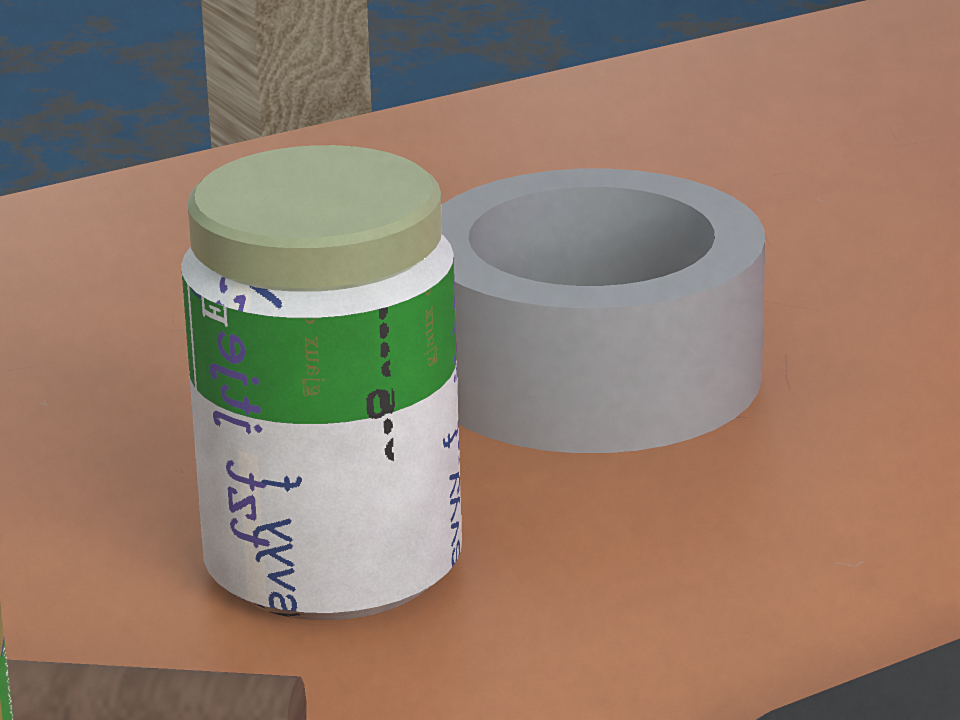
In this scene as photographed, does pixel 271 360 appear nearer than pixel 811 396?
Yes

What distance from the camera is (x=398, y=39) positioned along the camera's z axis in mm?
3086

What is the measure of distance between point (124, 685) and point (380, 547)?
0.090m

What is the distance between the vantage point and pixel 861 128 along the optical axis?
107.8 cm

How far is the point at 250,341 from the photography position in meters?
0.727

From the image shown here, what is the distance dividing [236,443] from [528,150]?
1.139 ft

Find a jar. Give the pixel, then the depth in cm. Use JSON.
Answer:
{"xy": [323, 380], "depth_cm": 72.8}

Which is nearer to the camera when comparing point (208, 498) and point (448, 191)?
point (208, 498)

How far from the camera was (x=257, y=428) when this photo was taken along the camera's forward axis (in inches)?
29.04

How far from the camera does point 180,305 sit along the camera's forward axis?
0.949 metres

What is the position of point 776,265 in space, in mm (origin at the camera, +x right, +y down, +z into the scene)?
(101, -32, 967)

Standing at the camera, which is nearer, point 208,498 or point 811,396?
point 208,498

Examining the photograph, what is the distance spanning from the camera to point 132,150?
2813 millimetres

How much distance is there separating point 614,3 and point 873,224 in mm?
2207

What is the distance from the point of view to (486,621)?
0.764 m

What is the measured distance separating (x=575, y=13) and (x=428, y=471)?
2432 millimetres

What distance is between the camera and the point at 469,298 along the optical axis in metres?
0.843

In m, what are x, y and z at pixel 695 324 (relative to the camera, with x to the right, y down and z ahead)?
(0.064, -0.010, 0.839)
